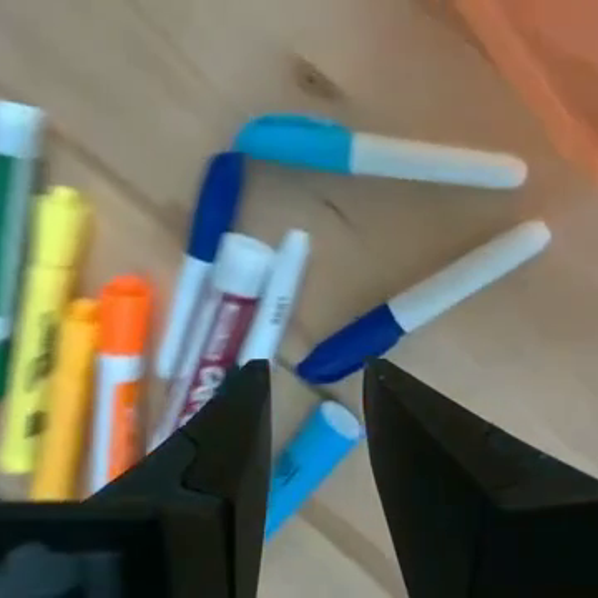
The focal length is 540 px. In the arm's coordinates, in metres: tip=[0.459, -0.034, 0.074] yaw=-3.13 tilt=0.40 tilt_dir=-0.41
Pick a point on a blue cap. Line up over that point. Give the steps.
Blue cap: at (369, 338)
Spot straight below the gripper: (388, 317)
Gap right in the picture ≈ -0.006 m
Gap up in the picture ≈ -0.007 m
Picture right, in the arm's axes = (cos(yaw), sin(yaw)) = (cos(-3.13), sin(-3.13)) = (-1.000, -0.012)
Picture up, in the arm's axes = (-sin(yaw), cos(yaw)) = (0.012, -1.000)
Move = gap right · picture right + gap up · picture up = -0.006 · (-1.000, -0.012) + (-0.007) · (0.012, -1.000) = (0.006, 0.007) m
Goal = tip + move = (0.459, -0.034) + (0.006, 0.007) = (0.465, -0.027) m
Length of the move = √(0.006² + 0.007²) = 0.009 m
Lined up before the move (within 0.02 m)? 0.009 < 0.02, so yes
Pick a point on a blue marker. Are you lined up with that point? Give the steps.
Blue marker: at (296, 140)
Spot straight below the gripper: (388, 317)
Gap right in the picture ≈ -0.029 m
Gap up in the picture ≈ 0.054 m
Picture right, in the arm's axes = (cos(yaw), sin(yaw)) = (cos(-3.13), sin(-3.13)) = (-1.000, -0.012)
Picture up, in the arm's axes = (-sin(yaw), cos(yaw)) = (0.012, -1.000)
Move = gap right · picture right + gap up · picture up = -0.029 · (-1.000, -0.012) + 0.054 · (0.012, -1.000) = (0.030, -0.054) m
Goal = tip + move = (0.459, -0.034) + (0.030, -0.054) = (0.489, -0.088) m
Length of the move = √(0.030² + (-0.054)²) = 0.062 m
Lined up (within 0.02 m)? 0.062 ≥ 0.02, so no
